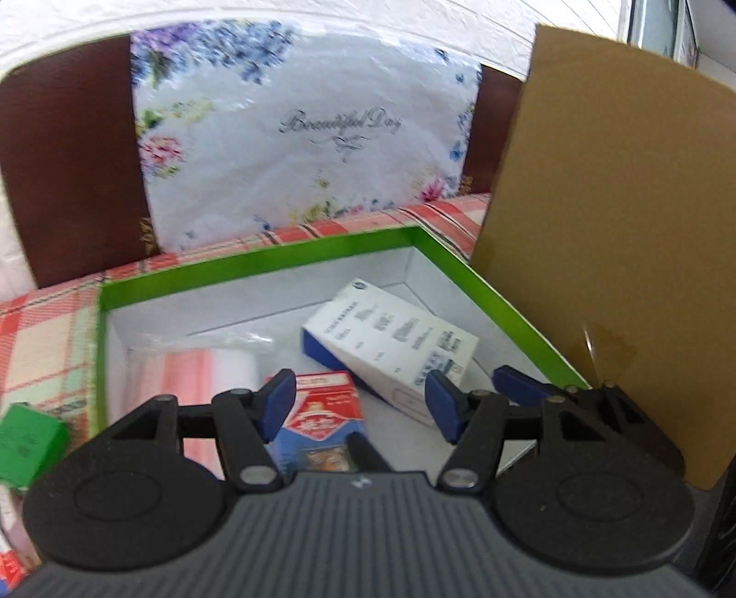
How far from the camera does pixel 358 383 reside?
0.791ft

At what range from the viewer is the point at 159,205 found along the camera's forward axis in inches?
12.33

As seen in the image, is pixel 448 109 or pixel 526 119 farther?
pixel 448 109

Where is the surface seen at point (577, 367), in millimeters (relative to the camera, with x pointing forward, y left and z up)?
(204, -156, -51)

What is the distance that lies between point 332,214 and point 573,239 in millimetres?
324

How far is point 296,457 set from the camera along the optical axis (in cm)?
17.9

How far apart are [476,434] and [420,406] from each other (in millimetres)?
150

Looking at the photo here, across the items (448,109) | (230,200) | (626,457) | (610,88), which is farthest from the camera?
(448,109)

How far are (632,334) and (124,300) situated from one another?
33.7cm

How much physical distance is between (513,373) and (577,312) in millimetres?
76

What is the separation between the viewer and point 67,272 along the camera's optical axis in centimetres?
28.4

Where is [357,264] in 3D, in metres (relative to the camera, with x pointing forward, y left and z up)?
(0.299, 0.001, 0.028)

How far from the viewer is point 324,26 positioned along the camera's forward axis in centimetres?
29.5

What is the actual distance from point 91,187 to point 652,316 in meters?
0.47

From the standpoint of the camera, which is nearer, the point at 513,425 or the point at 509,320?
the point at 513,425

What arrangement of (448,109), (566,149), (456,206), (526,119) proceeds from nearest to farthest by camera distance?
(566,149) < (526,119) < (448,109) < (456,206)

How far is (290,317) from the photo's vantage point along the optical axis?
0.930ft

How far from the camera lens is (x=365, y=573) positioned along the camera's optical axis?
37 mm

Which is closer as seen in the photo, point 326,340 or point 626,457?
point 626,457

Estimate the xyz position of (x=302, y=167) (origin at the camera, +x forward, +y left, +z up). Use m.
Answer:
(0.387, 0.066, 0.153)

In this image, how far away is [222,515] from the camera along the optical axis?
0.156 feet

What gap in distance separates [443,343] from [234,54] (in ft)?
1.09

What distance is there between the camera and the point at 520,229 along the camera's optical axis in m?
0.25
